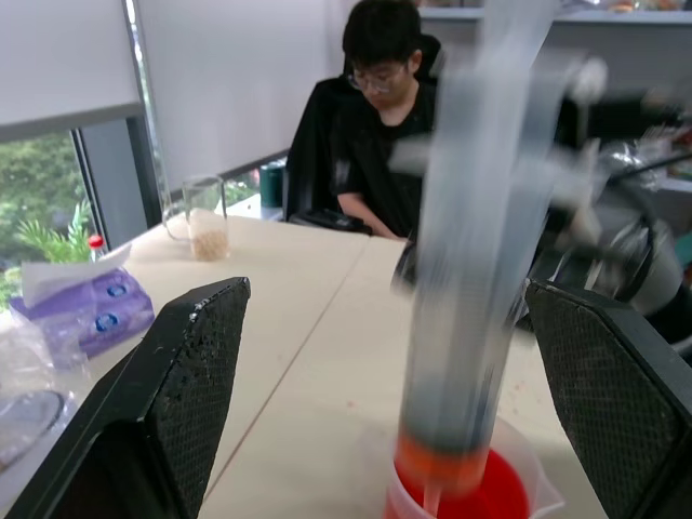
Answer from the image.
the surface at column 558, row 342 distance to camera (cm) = 9
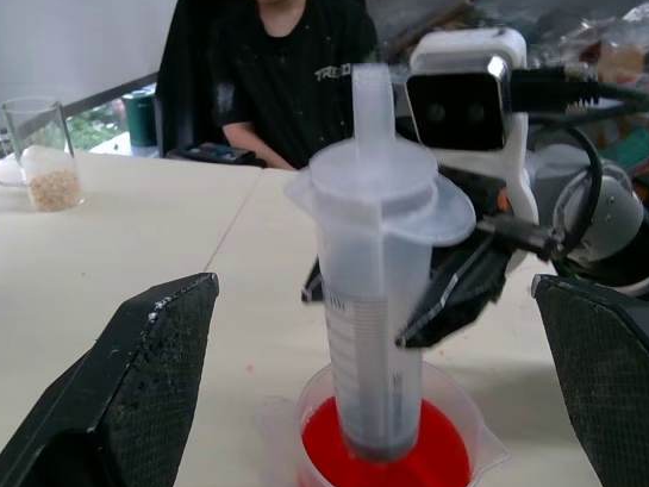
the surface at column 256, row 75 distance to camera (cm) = 106
